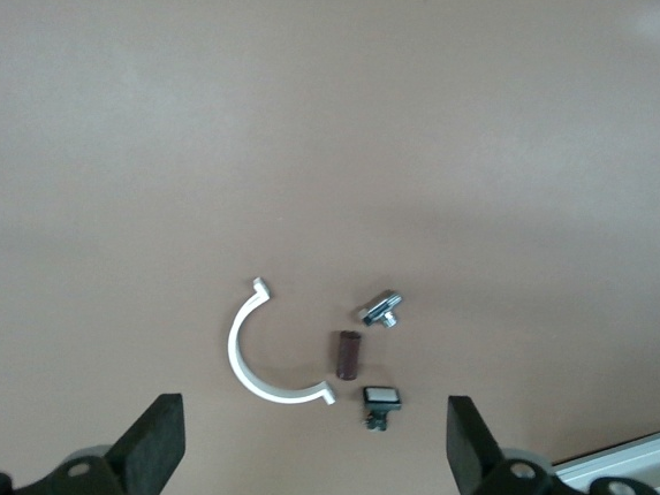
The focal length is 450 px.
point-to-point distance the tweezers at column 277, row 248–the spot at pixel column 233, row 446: No tweezers visible.
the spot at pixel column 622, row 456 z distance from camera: 25.9 inches.
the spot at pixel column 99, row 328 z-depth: 23.2 inches.
